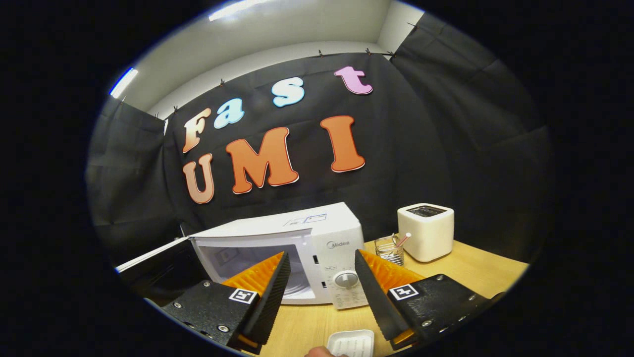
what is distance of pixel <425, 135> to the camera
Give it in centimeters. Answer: about 63.0 centimeters
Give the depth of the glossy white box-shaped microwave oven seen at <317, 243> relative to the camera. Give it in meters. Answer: about 0.223 meters
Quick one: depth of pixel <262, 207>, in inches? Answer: about 26.9 inches
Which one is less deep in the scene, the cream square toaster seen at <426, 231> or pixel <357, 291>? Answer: pixel <357, 291>
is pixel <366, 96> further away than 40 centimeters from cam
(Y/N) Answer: Y
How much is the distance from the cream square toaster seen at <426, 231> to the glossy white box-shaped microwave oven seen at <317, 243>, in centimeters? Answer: about 29.3 centimeters
